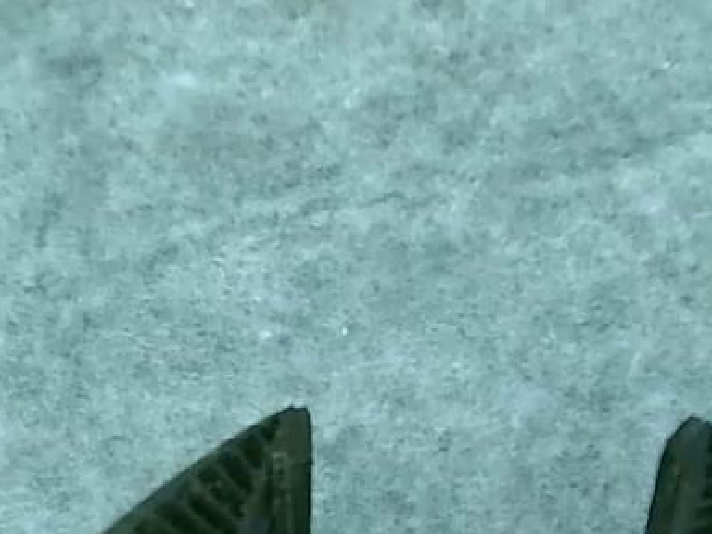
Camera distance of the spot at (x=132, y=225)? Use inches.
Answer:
6.0 in.
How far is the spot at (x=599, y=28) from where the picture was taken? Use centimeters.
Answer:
14.2 cm.
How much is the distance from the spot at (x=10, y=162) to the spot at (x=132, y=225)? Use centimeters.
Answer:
2.4 cm.
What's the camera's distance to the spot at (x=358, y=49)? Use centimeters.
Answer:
14.5 cm.
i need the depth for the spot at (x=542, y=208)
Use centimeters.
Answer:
14.8 cm.
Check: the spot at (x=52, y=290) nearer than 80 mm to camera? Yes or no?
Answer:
No.
